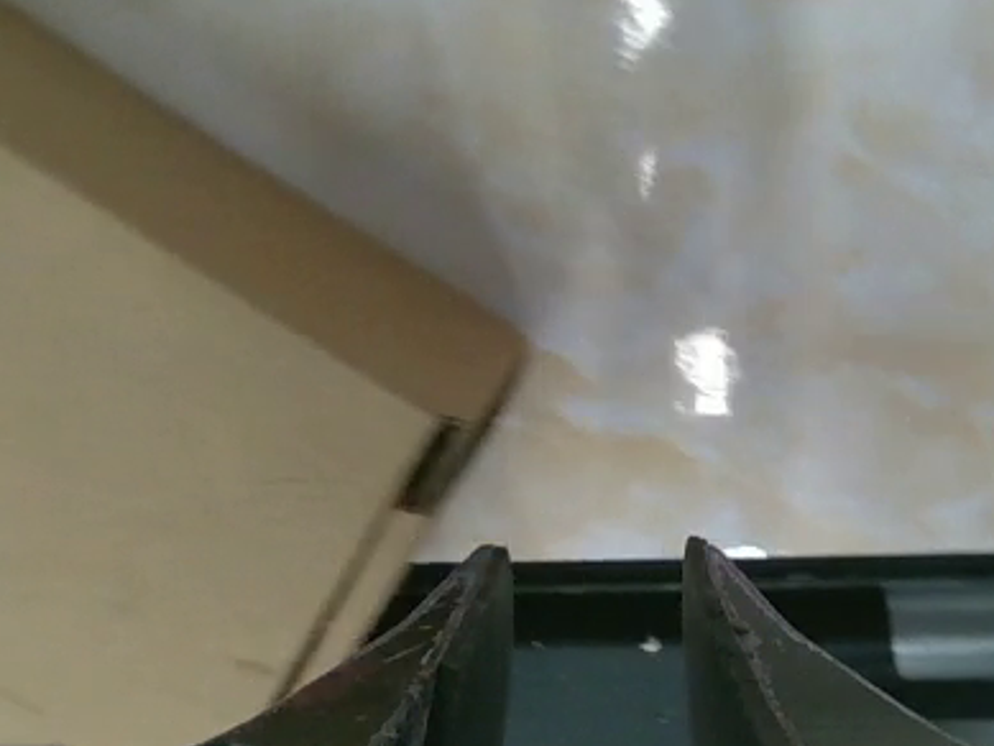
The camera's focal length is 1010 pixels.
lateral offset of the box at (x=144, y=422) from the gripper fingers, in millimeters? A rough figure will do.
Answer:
left 65 millimetres
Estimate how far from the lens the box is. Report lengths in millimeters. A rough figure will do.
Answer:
142 millimetres
